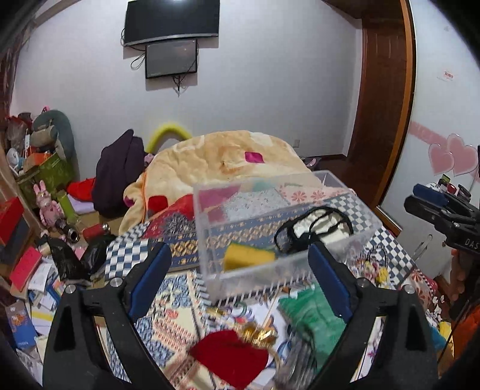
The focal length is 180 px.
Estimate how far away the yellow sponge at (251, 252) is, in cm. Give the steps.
Actual span: about 5.8 cm
Edge pixels: (223, 258), (267, 249)
Apparent span = sqrt((267 - 223)^2 + (258 - 249)^2) = 45 px
Distance from the camera = focal length * actual span / apparent span = 180 * 5.8 / 45 = 23.2 cm
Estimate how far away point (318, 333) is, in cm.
13.3
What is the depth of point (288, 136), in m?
1.842
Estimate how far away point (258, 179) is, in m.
0.306
